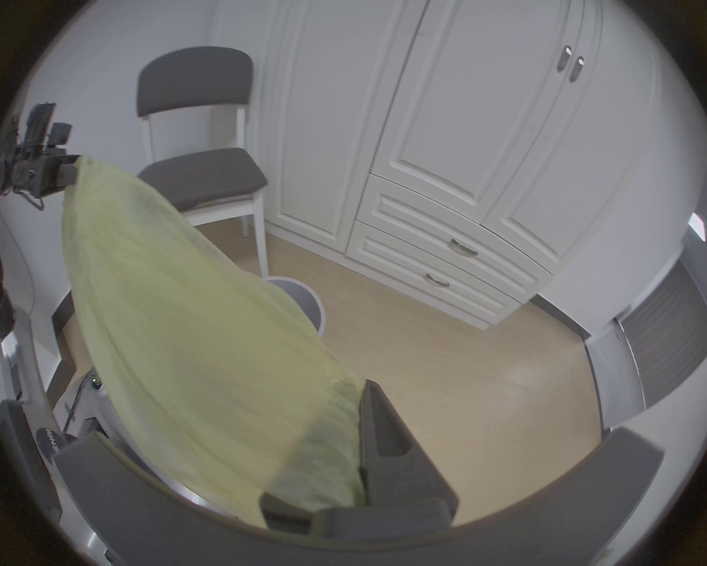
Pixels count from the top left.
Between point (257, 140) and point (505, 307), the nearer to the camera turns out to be point (257, 140).
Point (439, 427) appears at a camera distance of 523 millimeters.
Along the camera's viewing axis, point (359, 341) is 674 millimeters out.
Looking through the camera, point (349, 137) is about 499 millimeters away.
